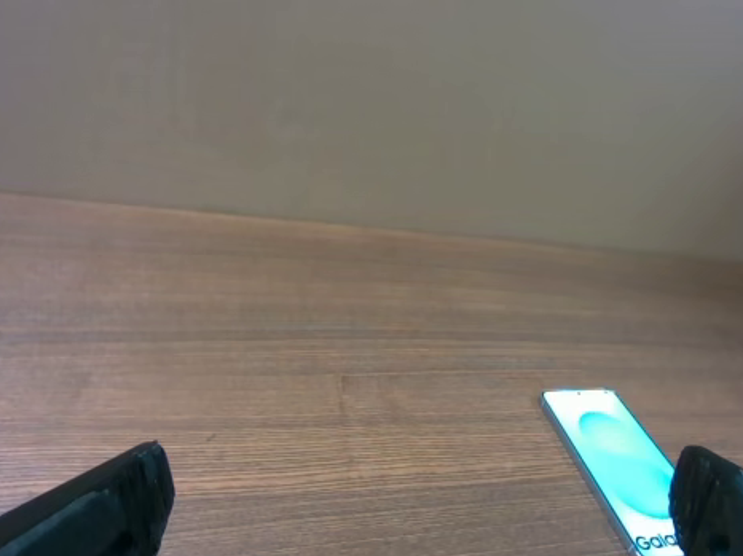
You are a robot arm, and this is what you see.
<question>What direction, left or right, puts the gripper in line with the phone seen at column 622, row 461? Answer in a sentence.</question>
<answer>To reach the phone seen at column 622, row 461, the hand has to go right.</answer>
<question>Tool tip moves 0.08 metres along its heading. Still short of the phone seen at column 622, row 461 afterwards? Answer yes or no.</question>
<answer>Yes</answer>
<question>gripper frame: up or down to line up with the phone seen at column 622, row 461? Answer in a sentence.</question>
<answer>For pointing at the phone seen at column 622, row 461, the required vertical shift in the gripper's frame is down.</answer>
